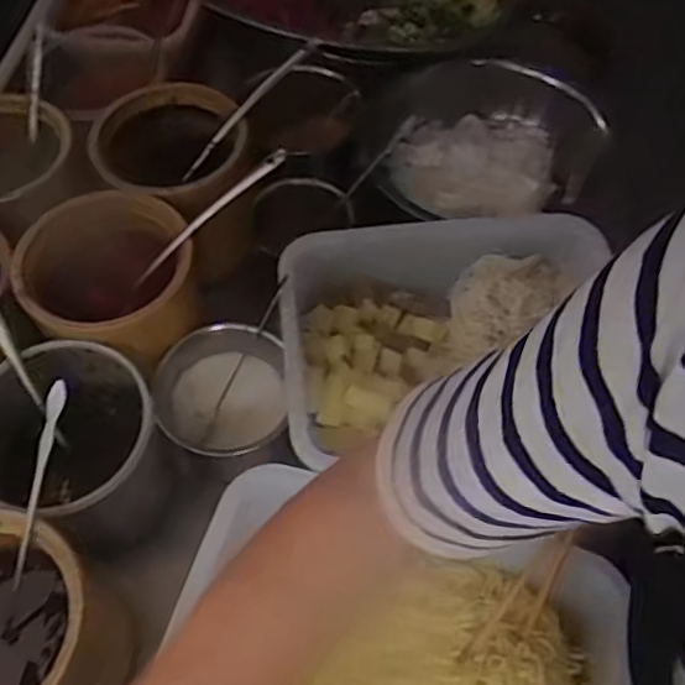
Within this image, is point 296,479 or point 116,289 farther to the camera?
point 116,289

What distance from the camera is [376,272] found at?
0.782 meters

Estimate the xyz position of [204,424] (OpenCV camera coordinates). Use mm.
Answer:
(-139, 83, 720)

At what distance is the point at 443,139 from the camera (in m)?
0.942

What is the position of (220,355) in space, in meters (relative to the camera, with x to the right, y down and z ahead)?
(-0.122, 0.013, 0.714)

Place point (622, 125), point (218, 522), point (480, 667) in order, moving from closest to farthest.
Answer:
point (480, 667)
point (218, 522)
point (622, 125)

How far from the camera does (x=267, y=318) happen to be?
27.70 inches

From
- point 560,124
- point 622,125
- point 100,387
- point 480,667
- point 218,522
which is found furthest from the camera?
point 560,124

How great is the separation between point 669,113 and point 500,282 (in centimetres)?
24.4

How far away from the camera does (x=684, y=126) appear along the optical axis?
2.419ft

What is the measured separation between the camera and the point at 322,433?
685mm

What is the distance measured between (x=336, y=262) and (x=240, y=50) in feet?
1.860

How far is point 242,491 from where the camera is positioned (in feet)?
1.954

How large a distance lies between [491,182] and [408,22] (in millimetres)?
246

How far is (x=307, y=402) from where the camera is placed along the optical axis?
695mm

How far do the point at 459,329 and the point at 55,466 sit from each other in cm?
42.1

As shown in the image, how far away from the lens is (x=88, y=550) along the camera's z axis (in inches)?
26.55

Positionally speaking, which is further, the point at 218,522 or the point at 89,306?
the point at 89,306

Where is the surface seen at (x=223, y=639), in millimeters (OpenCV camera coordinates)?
(-53, 132, 316)

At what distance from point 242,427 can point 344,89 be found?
0.486 meters

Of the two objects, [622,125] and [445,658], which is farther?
[622,125]

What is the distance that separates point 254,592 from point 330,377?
14.69 inches

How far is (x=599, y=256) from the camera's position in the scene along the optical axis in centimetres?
78.3
